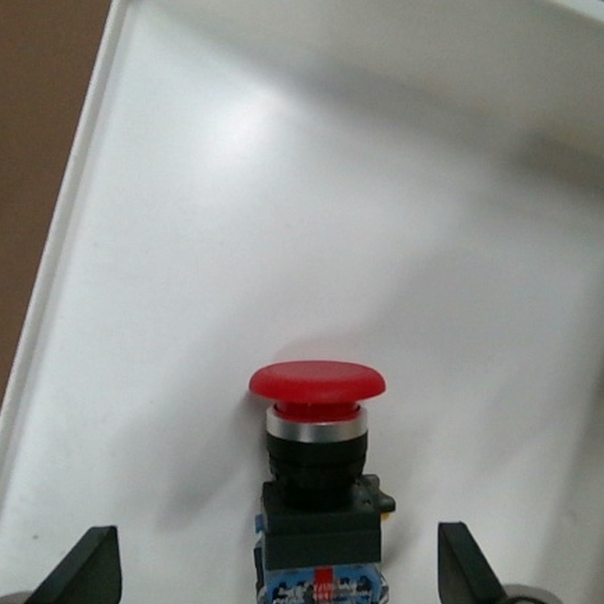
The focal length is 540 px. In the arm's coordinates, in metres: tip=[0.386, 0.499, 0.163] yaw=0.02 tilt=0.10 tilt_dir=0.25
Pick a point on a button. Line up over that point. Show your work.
Button: at (314, 490)
Spot straight below the gripper: (278, 533)
Gap right in the picture ≈ 0.009 m
Gap up in the picture ≈ 0.020 m
Picture right, in the arm's axes = (cos(yaw), sin(yaw)) = (cos(0.02), sin(0.02)) = (1.000, 0.020)
Picture up, in the arm's axes = (-sin(yaw), cos(yaw)) = (-0.020, 1.000)
Move = gap right × picture right + gap up × picture up = 0.009 × (1.000, 0.020) + 0.020 × (-0.020, 1.000) = (0.009, 0.020) m
Target = tip + move = (0.386, 0.499) + (0.009, 0.020) = (0.395, 0.519) m
Distance to move = √(0.009² + 0.020²) = 0.022 m
Lined up already (within 0.02 m)? 0.022 ≥ 0.02, so no
